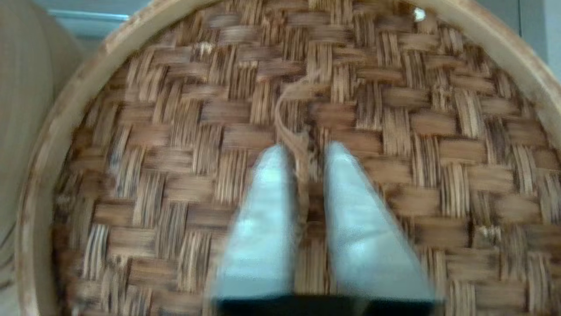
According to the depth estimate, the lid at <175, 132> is 15.3 centimeters from the camera.
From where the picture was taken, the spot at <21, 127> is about 15.3 centimeters away.
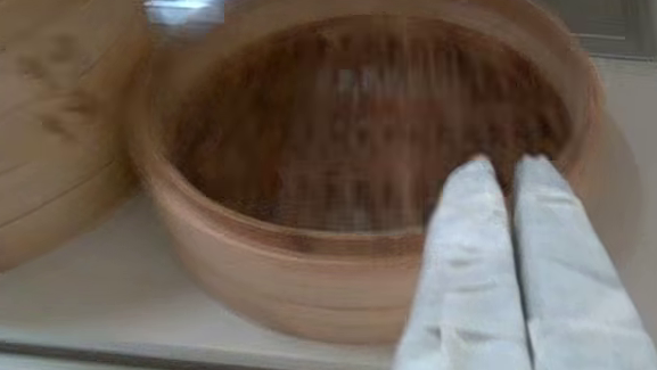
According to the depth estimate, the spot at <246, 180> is 45.3 centimeters from the camera.
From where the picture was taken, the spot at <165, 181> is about 40.4 centimeters away.
